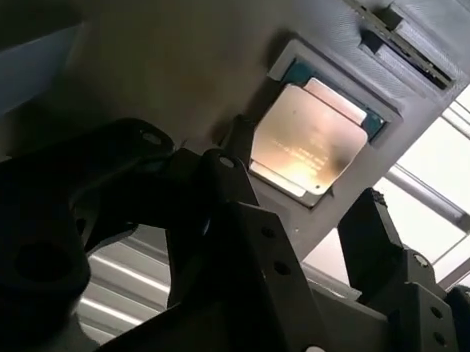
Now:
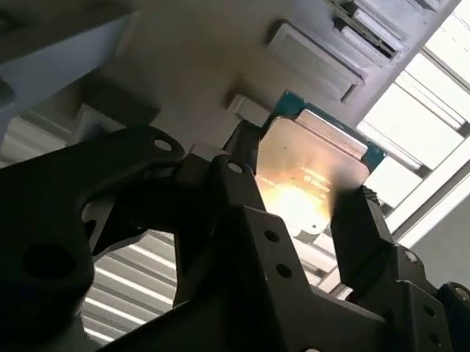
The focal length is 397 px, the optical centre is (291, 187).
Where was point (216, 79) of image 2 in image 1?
[200, 111]
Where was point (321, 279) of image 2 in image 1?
hidden
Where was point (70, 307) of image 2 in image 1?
on the gripper
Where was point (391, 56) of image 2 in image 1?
[446, 87]
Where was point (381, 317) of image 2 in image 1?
on the gripper
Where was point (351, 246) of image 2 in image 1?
on the gripper
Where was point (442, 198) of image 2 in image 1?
out of view
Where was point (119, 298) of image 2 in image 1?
out of view
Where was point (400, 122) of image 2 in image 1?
[443, 164]
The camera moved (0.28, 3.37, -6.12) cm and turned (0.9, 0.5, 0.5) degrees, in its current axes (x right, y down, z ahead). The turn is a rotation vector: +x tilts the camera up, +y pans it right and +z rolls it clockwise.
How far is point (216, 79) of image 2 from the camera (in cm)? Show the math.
Same point in image 1: (200, 111)
Lens distortion: small
Without the rotation = (200, 111) rotated by (-0.9, -0.5, -0.5) degrees = (196, 118)
Shift in y = 118 - 79 = 39 px
Pixels from centre = 118 - 187 = -69 px
Depth = (focal length * move down - pixels from centre * move ahead) / shift = (397 * 3.37 - (-69) * (-6.12)) / 39 = (1337.89 - 422.28) / 39 = 915.61 / 39 = 23.5 cm
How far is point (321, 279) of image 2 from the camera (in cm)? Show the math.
Same point in image 1: hidden, so can't triangulate
Depth: about 33.3 cm
